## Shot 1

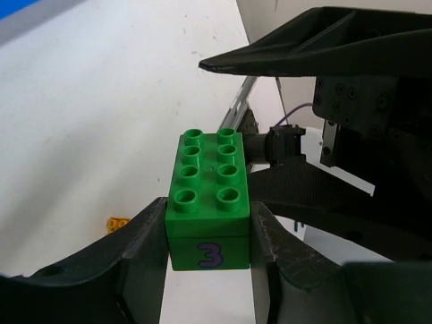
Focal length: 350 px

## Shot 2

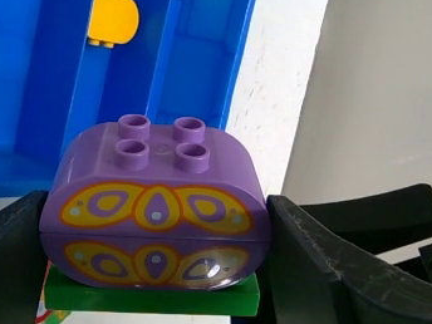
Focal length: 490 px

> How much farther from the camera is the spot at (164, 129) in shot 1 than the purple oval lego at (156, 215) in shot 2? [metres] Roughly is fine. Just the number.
0.38
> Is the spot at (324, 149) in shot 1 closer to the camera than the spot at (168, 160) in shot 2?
No.
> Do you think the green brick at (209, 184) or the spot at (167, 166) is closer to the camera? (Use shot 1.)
green brick at (209, 184)
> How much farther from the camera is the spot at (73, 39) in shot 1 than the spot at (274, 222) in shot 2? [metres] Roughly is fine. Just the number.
0.23
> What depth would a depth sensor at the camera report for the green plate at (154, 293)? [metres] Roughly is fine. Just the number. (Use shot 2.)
0.14
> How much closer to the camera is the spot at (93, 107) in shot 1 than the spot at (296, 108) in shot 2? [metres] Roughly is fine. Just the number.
0.41
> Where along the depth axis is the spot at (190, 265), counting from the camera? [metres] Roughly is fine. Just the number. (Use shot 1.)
0.14
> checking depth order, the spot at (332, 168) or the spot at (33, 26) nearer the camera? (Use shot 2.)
spot at (33, 26)
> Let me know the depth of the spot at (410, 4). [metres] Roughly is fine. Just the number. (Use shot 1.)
0.71
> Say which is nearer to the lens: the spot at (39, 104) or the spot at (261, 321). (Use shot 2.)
spot at (261, 321)
